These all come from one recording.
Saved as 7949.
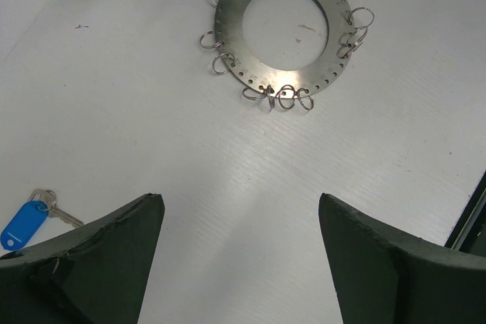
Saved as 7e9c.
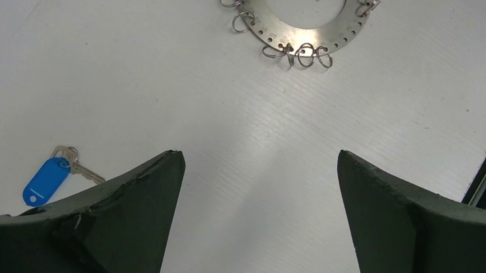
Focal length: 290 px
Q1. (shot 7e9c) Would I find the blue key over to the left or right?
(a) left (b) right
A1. (a) left

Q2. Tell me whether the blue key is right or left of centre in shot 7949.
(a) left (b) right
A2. (a) left

